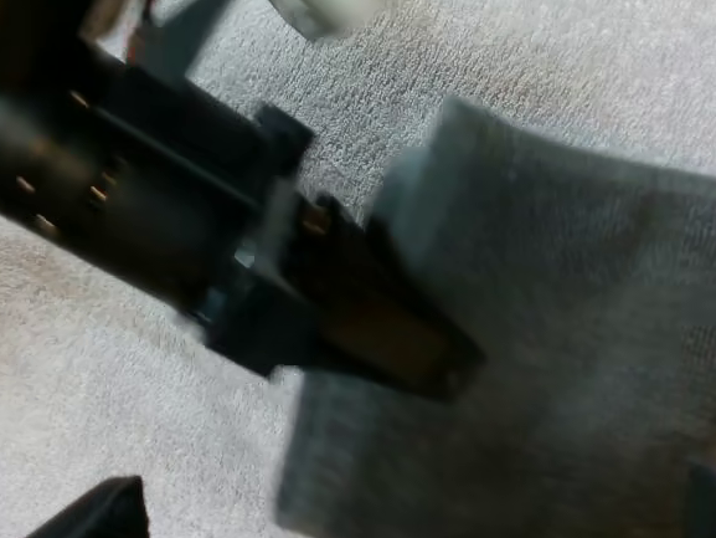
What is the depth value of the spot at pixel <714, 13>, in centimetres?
Depth: 31.3 centimetres.
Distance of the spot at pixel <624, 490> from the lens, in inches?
Roughly 10.8 inches.
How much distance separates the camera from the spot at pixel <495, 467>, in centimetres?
The spot at pixel <495, 467> sits about 29.1 centimetres away.
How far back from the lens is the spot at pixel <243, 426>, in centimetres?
Looks like 36.0 centimetres.
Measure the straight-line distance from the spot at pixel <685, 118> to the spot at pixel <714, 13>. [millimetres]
roughly 46 millimetres
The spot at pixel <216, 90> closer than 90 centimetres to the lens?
Yes.
